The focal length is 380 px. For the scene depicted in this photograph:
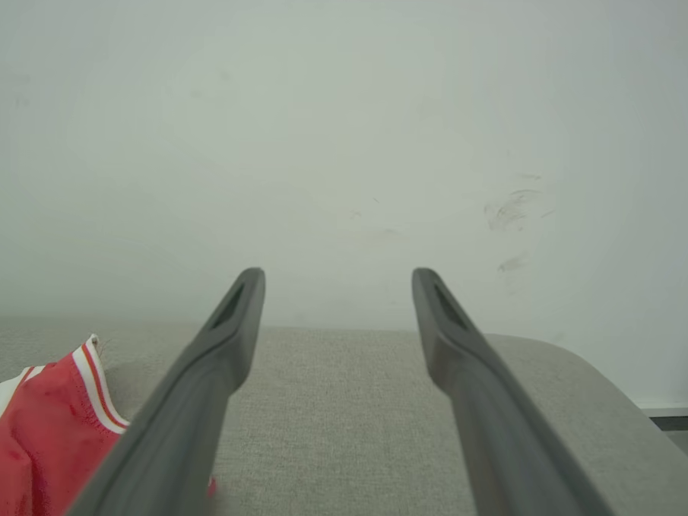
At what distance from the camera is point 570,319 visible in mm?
659

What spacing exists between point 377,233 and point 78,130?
46.9 cm

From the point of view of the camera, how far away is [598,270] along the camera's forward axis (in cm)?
62.5

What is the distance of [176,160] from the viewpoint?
21.20 inches

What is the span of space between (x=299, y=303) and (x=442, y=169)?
1.038ft

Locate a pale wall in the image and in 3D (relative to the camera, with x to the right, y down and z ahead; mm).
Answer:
[337,140], at (-9, -171, 537)

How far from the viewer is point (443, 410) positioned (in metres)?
0.319

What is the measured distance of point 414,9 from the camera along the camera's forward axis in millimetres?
481

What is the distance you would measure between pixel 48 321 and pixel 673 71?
90.3cm

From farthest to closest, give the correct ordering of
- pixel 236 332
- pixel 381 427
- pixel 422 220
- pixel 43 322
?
pixel 422 220 → pixel 43 322 → pixel 381 427 → pixel 236 332

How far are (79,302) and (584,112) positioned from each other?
85.4cm

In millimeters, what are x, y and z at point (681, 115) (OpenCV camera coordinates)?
(504, -212, 537)

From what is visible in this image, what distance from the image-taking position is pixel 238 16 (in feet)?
1.565

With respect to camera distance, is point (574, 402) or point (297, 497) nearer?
point (297, 497)

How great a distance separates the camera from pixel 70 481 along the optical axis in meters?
0.211

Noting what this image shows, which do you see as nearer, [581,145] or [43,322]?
[43,322]

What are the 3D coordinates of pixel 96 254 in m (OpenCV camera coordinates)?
(-0.401, -0.005, 0.584)

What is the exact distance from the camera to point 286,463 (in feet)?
0.839
